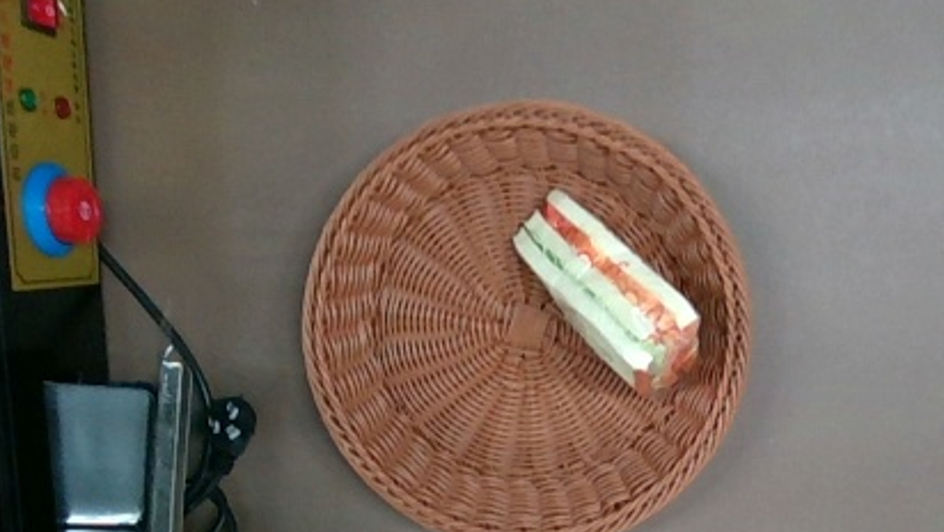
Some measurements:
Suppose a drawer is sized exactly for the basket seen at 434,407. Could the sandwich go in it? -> Yes
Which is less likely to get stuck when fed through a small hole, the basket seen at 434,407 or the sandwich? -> The sandwich
